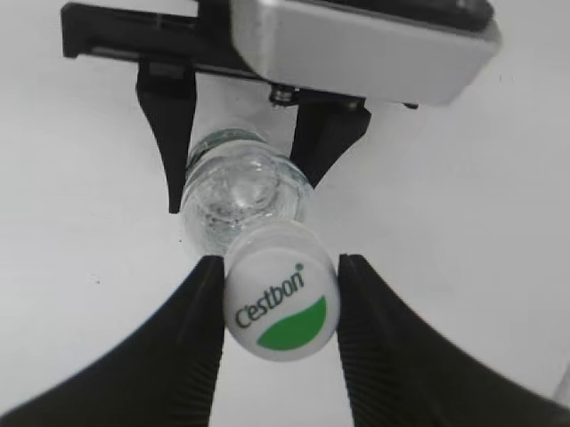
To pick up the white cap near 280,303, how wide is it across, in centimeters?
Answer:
2.8 cm
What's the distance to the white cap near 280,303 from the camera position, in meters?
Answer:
0.105 m
